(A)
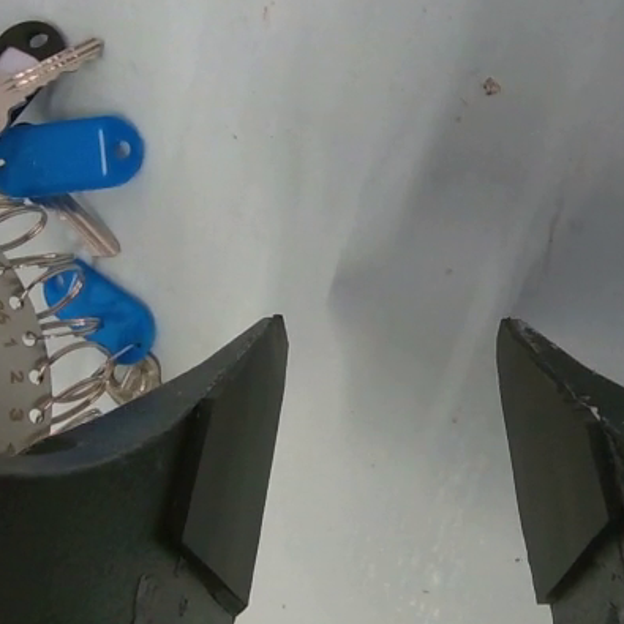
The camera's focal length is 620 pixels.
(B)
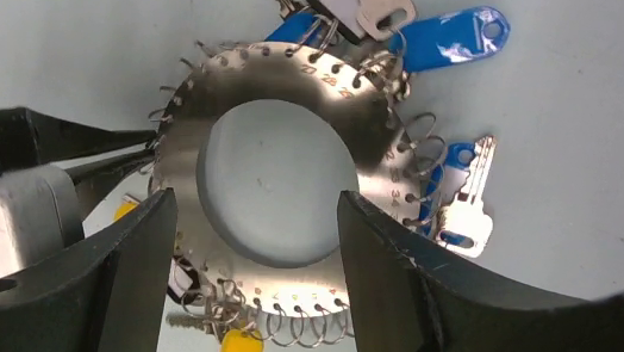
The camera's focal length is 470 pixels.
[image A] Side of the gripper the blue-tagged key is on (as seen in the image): left
